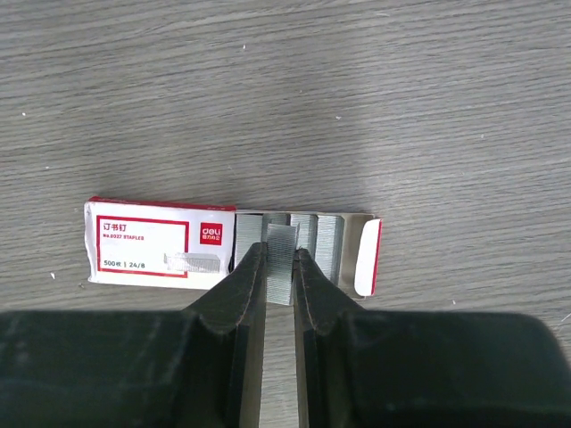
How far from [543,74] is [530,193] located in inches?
2.19

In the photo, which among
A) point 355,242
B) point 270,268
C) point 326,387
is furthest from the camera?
point 355,242

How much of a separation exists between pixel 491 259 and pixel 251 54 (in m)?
0.154

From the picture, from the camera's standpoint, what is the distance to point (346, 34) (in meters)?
0.157

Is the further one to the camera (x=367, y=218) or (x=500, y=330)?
(x=367, y=218)

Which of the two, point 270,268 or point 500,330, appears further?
point 270,268

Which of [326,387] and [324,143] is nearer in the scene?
[326,387]

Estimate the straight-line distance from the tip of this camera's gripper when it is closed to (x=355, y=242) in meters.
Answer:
0.042

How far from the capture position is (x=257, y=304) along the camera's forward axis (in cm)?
8.9

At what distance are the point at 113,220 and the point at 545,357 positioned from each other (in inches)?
6.38

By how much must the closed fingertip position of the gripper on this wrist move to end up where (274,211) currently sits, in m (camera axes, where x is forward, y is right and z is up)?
(0.017, -0.003, 0.019)

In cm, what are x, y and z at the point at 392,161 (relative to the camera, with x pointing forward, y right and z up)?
(16.7, 5.0, 2.5)

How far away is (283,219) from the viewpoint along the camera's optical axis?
16.7cm

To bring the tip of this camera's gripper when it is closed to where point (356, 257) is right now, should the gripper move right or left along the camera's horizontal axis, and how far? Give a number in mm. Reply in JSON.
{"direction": "right", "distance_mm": 37}

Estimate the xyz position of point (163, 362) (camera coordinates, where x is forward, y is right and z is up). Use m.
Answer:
(0.033, -0.012, -0.014)

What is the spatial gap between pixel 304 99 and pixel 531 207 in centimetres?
12.4

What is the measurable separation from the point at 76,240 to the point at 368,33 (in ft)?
0.557

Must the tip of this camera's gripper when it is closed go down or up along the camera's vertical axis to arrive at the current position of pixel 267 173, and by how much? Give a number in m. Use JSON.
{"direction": "up", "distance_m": 0.037}

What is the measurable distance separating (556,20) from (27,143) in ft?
0.823

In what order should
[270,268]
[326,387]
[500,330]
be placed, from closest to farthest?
[500,330], [326,387], [270,268]

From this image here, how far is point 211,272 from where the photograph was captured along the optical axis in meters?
0.162

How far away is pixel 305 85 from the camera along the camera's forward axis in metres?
0.160

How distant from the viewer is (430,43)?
0.158 meters

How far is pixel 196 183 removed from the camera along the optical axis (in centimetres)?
16.7

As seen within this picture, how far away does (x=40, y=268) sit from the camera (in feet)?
0.565

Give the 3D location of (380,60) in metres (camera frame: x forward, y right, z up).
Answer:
(0.159, 0.043, 0.070)

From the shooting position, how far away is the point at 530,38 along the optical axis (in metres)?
0.159
